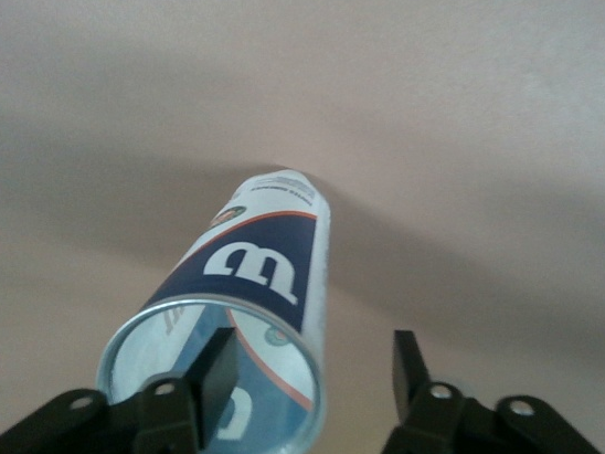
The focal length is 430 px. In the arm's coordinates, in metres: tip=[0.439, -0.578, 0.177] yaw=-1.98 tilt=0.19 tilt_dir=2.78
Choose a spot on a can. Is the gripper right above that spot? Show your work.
Can: pixel (253, 276)
Spot straight below the gripper: (314, 366)
Offset right in the picture: about -0.023 m
Offset up in the picture: about 0.035 m
Picture right, in the arm's axes = (cos(yaw), sin(yaw)) = (cos(-1.98), sin(-1.98)) = (-0.398, -0.917)
Picture up, in the arm's axes = (-sin(yaw), cos(yaw)) = (0.917, -0.398)
Move = offset right * picture right + offset up * picture up = -0.023 * (-0.398, -0.917) + 0.035 * (0.917, -0.398) = (0.041, 0.007) m
Target = tip + move = (0.439, -0.578) + (0.041, 0.007) = (0.480, -0.571) m
Distance to move = sqrt(0.041^2 + 0.007^2) = 0.042 m
Lined up (within 0.02 m)? 0.042 >= 0.02, so no
